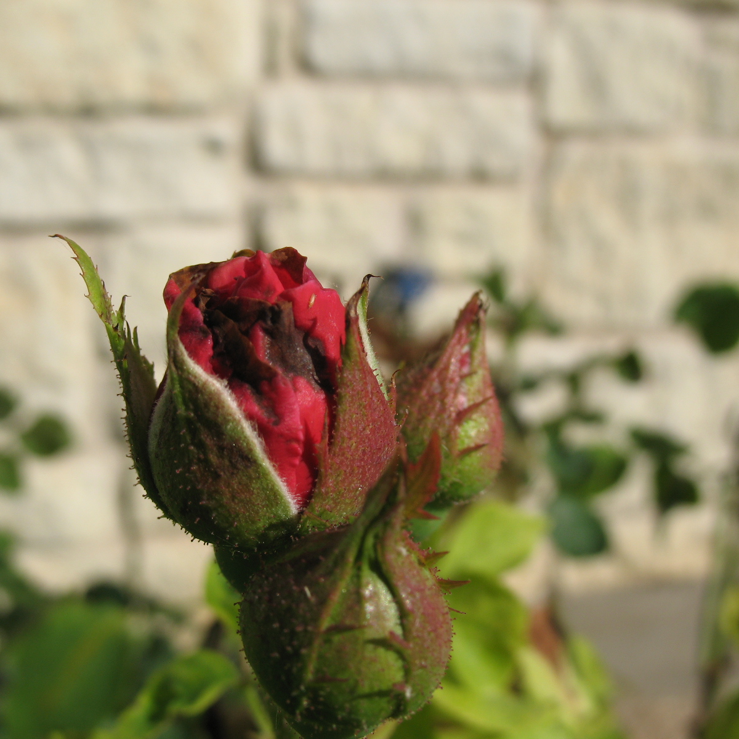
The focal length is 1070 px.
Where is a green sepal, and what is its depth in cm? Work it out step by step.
Location: (127, 369)
Edge pixels: (72, 239), (167, 512)
Apparent size = √((167 - 72)² + (512 - 239)²) = 289 px
True size ≈ 2.9 cm
Distance = focal length · true size / apparent size = 1070 · 2.9 / 289 = 10.7 cm
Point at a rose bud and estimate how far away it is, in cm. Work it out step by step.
Location: (253, 402)
Edge pixels: (191, 269), (312, 529)
Apparent size = √((312 - 191)² + (529 - 269)²) = 287 px
True size ≈ 2.9 cm
Distance = focal length · true size / apparent size = 1070 · 2.9 / 287 = 10.8 cm
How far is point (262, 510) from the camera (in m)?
0.107
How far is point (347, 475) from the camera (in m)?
0.108
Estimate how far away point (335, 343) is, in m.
0.108
